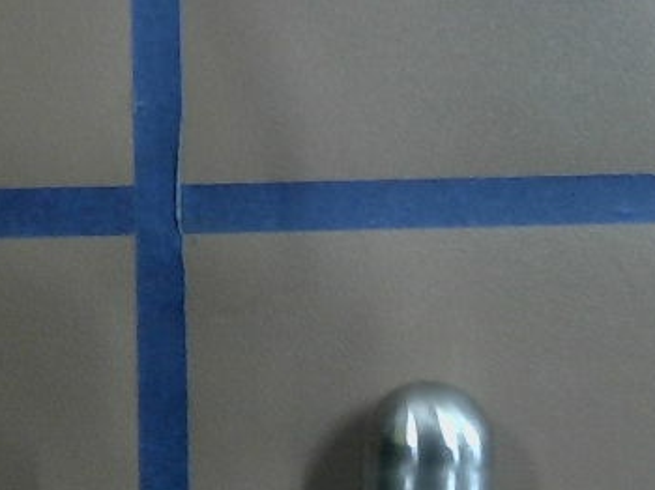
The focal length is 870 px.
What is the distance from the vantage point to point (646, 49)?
6.64 inches

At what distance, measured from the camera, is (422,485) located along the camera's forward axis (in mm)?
157

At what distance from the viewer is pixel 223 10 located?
0.170 meters

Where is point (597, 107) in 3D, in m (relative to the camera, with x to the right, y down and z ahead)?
(0.054, -0.027, 0.170)

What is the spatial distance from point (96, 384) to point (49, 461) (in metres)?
0.018

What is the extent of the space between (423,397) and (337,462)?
0.085 ft

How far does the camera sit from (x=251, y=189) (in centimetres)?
17.2

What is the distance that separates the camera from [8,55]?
171 mm

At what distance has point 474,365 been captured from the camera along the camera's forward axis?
0.568 ft

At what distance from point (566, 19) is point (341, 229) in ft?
0.200

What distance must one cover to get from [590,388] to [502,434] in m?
0.020

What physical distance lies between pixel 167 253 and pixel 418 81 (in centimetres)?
6.0

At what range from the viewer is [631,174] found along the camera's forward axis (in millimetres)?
170

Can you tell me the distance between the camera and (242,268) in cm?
17.3

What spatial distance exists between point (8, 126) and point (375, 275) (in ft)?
0.256

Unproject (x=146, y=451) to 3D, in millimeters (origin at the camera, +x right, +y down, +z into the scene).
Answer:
(-35, 40, 175)

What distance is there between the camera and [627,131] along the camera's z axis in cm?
17.0

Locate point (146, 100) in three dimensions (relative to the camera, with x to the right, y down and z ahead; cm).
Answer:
(-3.6, -2.9, 17.1)
